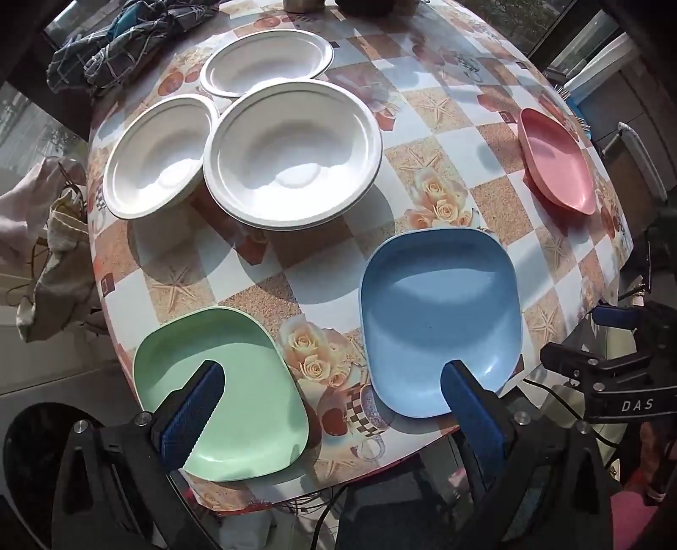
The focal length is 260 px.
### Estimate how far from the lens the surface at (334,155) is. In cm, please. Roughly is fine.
21 centimetres

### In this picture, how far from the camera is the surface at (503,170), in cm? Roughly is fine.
21 centimetres

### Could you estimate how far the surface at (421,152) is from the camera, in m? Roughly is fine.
0.21 metres

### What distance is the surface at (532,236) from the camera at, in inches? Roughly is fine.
8 inches

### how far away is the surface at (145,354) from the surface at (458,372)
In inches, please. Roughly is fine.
9 inches

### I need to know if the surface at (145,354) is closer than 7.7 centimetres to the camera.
no

